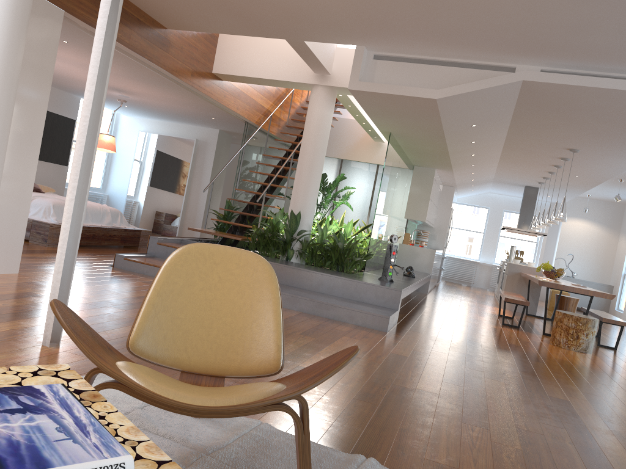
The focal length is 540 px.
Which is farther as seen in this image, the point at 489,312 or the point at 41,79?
the point at 489,312

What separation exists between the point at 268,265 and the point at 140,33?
4.36m

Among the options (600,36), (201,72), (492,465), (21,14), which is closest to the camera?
(492,465)

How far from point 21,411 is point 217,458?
1.29m

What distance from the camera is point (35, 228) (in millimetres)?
6698

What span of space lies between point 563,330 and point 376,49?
3816 mm

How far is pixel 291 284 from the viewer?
604 cm

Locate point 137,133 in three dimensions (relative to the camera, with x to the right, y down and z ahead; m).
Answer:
(-3.59, -2.07, 11.12)

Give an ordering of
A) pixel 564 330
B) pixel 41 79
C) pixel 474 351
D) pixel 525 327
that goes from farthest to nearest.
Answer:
pixel 525 327
pixel 564 330
pixel 474 351
pixel 41 79

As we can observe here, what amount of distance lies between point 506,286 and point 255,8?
6889mm

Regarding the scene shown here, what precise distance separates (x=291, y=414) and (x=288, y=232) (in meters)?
4.90

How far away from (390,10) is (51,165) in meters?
7.34

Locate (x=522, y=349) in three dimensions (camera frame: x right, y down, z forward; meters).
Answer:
(2.18, 1.19, 5.62)

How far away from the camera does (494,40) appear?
15.2ft

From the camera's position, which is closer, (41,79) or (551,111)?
(41,79)

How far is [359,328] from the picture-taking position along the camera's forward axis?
509cm

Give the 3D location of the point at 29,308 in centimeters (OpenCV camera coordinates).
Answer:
(-186, 48, 356)

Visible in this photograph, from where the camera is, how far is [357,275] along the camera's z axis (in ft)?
21.4

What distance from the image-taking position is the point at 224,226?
7849 mm

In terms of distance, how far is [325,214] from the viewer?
1002 cm

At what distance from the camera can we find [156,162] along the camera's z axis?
10.9m

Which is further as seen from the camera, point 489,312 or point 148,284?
point 489,312

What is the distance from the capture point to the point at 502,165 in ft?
31.8
